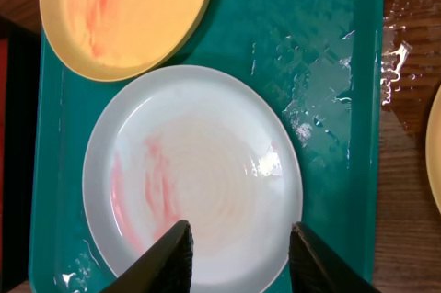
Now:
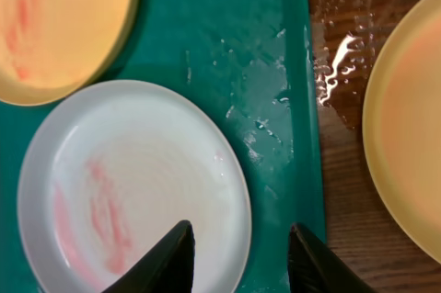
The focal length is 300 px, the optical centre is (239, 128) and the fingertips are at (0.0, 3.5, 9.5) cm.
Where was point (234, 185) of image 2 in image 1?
[287, 177]
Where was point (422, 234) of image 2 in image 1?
out of view
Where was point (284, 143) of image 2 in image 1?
[340, 142]
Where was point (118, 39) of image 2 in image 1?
[190, 27]
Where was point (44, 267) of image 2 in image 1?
[99, 231]
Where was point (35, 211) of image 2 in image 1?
[96, 179]
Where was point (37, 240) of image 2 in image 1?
[95, 205]
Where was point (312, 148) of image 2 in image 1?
[370, 150]
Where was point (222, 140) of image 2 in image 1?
[281, 132]
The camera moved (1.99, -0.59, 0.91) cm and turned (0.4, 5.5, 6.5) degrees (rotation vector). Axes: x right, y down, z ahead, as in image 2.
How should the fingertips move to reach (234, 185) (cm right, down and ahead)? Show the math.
Match in image 1: (287, 177)
Lens distortion: small
Corrected for the turn = (287, 177) rotated by (-0.4, -5.5, -6.5) degrees = (263, 175)
Parallax in x = 263 - 234 = 29 px
Pixels from centre = 263 - 239 = 24 px
Depth = (focal length * move right - pixels from centre * move ahead) / parallax = (300 * 1.99 - 24 * 0.91) / 29 = (597 - 21.84) / 29 = 575.16 / 29 = 19.8 cm
Right of the camera = (x - centre x) * depth / focal length = (234 - 239) * 19.8 / 300 = -0.3 cm
Down from the camera = (y - centre y) * depth / focal length = (185 - 128) * 19.8 / 300 = 3.8 cm
Offset = (right, down, depth) - fingertips = (-0.3, 3.8, 19.8) - (0.0, 3.5, 9.5) = (-0.3, 0.3, 10.3) cm
Between the fingers? no
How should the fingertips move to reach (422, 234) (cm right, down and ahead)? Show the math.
Match in image 1: out of view, so can't triangulate
Depth ~ 17.4 cm
Right of the camera ~ 10.7 cm
Down from the camera ~ 6.3 cm
Offset = (right, down, depth) - fingertips = (10.7, 6.3, 17.4) - (0.0, 3.5, 9.5) = (10.7, 2.8, 7.9) cm
Between the fingers? no
